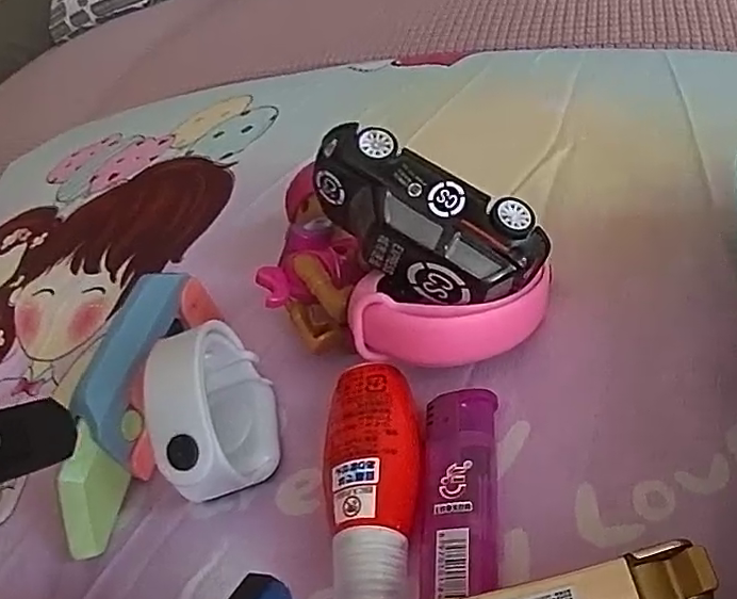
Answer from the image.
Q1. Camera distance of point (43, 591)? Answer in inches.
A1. Point (43, 591) sits about 7.6 inches away.

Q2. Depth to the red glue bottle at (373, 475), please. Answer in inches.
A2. Roughly 6.4 inches.

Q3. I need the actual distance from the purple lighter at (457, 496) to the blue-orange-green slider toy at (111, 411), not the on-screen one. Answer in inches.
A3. My estimate is 4.5 inches.

